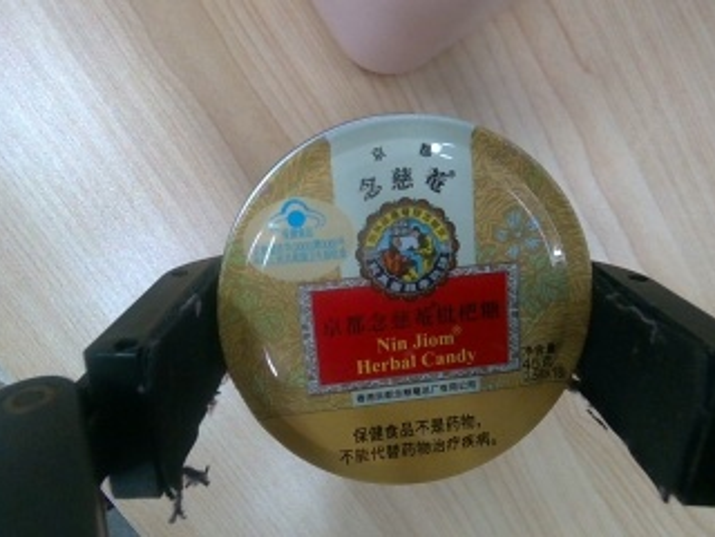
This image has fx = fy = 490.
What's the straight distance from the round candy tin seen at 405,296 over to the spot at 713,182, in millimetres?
Approximately 204 mm.
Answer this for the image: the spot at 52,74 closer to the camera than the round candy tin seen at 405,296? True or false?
False.
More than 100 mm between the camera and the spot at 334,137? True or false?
False.
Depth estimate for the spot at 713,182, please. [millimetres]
Approximately 214 mm.
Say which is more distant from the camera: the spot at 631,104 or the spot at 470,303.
The spot at 631,104.
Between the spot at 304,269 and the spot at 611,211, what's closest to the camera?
The spot at 304,269.
